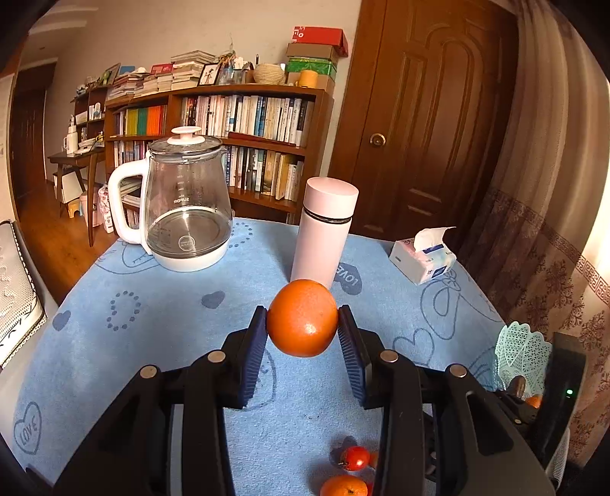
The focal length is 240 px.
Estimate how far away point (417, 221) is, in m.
1.10
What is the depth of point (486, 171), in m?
0.85
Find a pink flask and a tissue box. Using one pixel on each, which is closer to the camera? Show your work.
Pink flask: pixel (329, 200), depth ≈ 25.3 cm
Tissue box: pixel (422, 264), depth ≈ 38.3 cm
Compare the depths: 25.3 < 38.3
Closer to the camera: pink flask
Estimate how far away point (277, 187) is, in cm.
101.6
